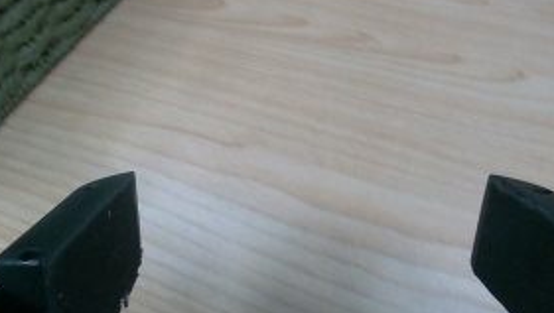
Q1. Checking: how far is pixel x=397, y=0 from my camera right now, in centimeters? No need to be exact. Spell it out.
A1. twenty-six centimetres

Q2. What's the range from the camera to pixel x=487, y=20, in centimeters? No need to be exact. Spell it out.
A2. twenty-five centimetres

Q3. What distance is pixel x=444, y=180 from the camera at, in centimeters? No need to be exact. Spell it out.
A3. nineteen centimetres

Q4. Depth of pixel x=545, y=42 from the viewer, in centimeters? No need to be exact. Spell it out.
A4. twenty-four centimetres

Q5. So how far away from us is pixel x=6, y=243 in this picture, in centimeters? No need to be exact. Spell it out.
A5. sixteen centimetres

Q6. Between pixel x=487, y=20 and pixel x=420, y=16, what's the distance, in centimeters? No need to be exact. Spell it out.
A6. four centimetres

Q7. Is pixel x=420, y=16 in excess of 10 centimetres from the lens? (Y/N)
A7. Y

